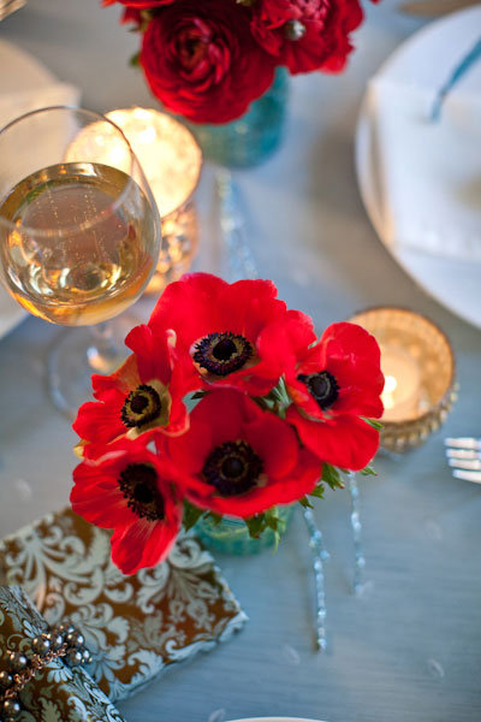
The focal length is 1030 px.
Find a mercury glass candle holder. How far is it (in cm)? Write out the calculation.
Pixel: (411, 374)
Endpoints: (401, 308), (421, 443)
Apparent span = sqrt((421 - 401)**2 + (443 - 308)**2) = 136 px
Real span ~ 7.4 cm
Depth = focal length * real span / apparent span = 1030 * 7.4 / 136 = 56.0 cm
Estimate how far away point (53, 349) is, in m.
0.608
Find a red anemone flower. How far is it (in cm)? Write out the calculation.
Pixel: (224, 330)
Endpoints: (166, 289), (281, 373)
Apparent span = sqrt((281 - 166)**2 + (373 - 289)**2) = 142 px
Real span ~ 6.0 cm
Depth = focal length * real span / apparent span = 1030 * 6.0 / 142 = 43.5 cm
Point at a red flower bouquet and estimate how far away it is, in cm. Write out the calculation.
Pixel: (230, 418)
Endpoints: (71, 502), (369, 336)
Apparent span = sqrt((369 - 71)**2 + (502 - 336)**2) = 341 px
Real span ~ 13.8 cm
Depth = focal length * real span / apparent span = 1030 * 13.8 / 341 = 41.7 cm
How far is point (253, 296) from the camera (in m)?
0.434
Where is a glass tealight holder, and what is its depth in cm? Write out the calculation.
Pixel: (162, 177)
Endpoints: (134, 107), (189, 266)
Apparent span = sqrt((189 - 134)**2 + (266 - 107)**2) = 168 px
Real span ~ 9.8 cm
Depth = focal length * real span / apparent span = 1030 * 9.8 / 168 = 60.1 cm
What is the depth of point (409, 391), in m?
0.561
